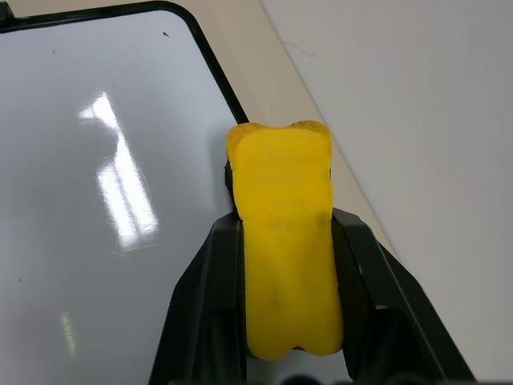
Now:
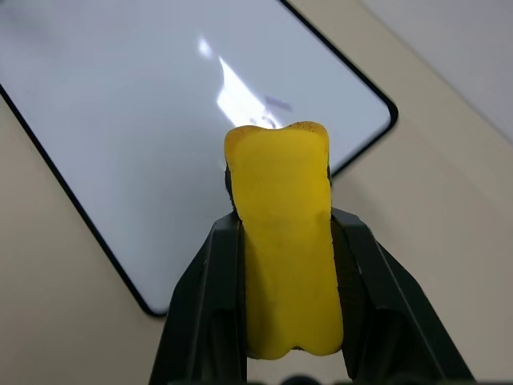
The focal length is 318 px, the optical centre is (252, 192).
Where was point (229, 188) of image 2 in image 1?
on the gripper
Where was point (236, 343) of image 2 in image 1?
on the gripper
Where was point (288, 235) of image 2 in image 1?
moved
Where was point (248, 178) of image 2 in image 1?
moved
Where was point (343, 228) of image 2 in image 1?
on the gripper
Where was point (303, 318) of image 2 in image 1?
moved
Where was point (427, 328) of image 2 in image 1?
on the gripper
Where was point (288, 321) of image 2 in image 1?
moved
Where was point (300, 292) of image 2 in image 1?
moved
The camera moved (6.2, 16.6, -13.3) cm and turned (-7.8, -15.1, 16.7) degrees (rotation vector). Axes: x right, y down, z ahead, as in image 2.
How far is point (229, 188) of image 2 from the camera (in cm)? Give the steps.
Match in image 1: it moves with the camera, so can't triangulate
Depth ≈ 9.7 cm
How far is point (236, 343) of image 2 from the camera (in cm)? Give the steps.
Match in image 1: it moves with the camera, so can't triangulate
Depth ≈ 6.2 cm
